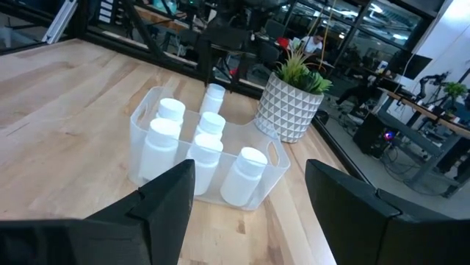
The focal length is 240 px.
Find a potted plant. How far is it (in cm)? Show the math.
Location: (291, 99)
Edges: (268, 81), (317, 108)
Apparent size = sqrt((317 - 268)^2 + (108 - 81)^2) = 56 px
Physical size: about 12.5 cm
Depth = focal length * physical size / apparent size = 240 * 12.5 / 56 = 53.6 cm
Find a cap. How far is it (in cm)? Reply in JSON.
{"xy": [252, 160], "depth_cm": 27.7}
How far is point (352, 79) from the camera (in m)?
3.844
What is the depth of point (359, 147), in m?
3.299
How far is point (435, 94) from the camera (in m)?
2.988
